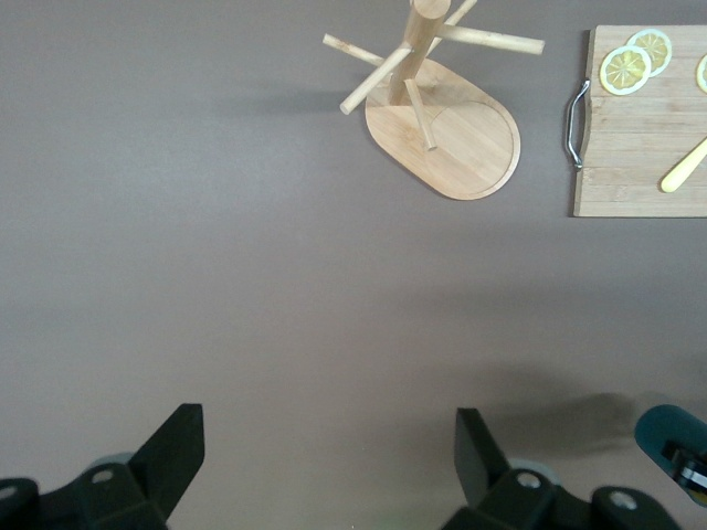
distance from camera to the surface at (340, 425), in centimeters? 64.0 cm.
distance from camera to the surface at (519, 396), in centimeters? 63.2 cm.
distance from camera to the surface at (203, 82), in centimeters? 55.6 cm.
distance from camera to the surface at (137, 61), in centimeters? 55.2 cm.
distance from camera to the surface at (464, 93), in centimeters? 55.2 cm.
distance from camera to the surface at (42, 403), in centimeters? 63.5 cm.
